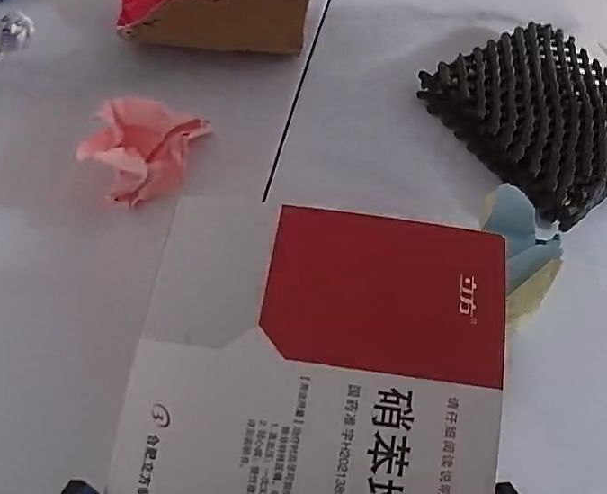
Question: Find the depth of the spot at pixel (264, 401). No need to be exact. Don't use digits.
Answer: ten centimetres

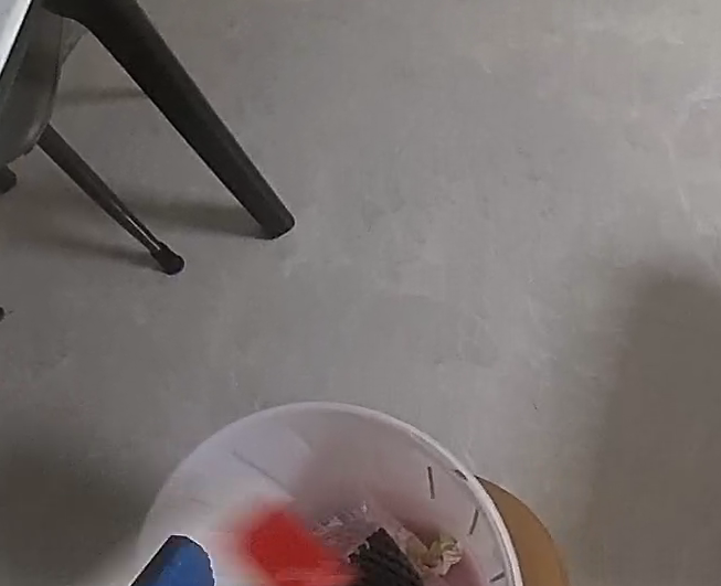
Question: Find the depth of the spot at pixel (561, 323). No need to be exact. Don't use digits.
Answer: ninety-seven centimetres

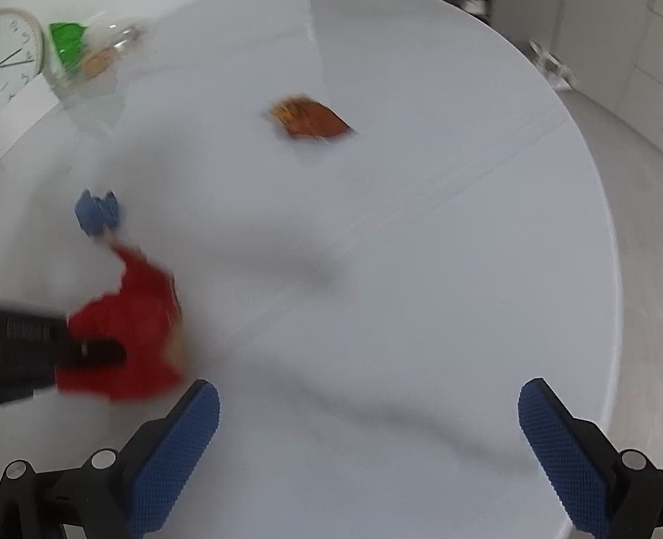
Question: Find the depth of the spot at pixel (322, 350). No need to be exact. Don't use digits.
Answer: nineteen centimetres

